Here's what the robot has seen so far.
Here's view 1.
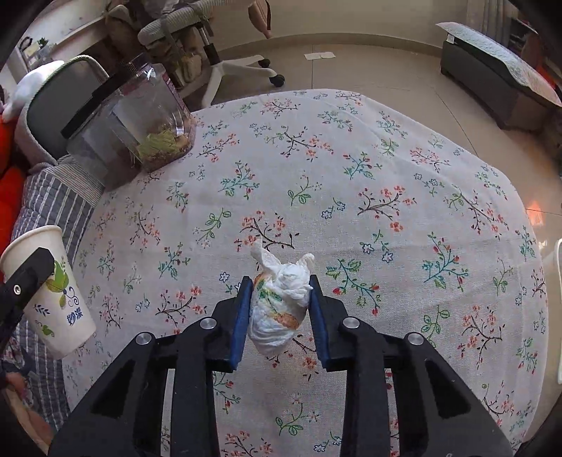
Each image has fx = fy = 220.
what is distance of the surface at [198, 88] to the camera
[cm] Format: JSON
{"estimate_cm": 85.3}
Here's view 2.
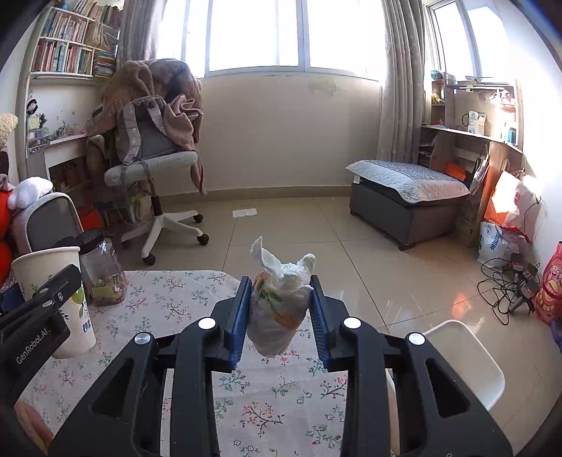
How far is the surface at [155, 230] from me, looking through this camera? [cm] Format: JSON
{"estimate_cm": 105.9}
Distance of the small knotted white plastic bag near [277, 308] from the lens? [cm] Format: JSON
{"estimate_cm": 10.7}
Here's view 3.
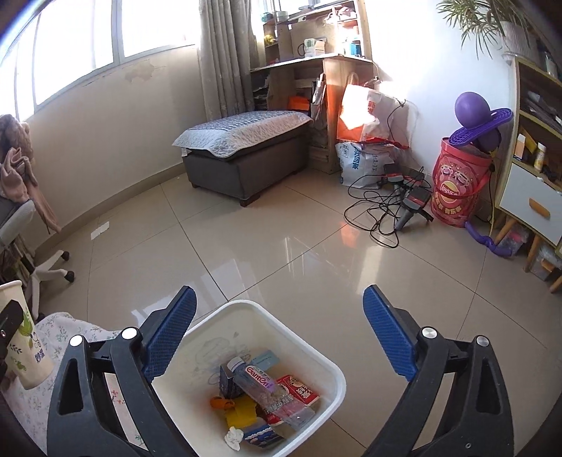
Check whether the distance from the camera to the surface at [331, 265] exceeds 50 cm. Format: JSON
{"estimate": true}
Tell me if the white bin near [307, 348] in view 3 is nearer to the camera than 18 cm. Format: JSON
{"estimate": false}
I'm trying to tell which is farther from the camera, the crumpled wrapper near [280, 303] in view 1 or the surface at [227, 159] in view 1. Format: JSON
{"estimate": "surface at [227, 159] in view 1"}
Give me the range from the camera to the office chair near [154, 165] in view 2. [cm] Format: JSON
{"estimate_cm": 80.2}
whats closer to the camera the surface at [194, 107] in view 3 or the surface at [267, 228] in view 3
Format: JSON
{"estimate": "surface at [267, 228] in view 3"}
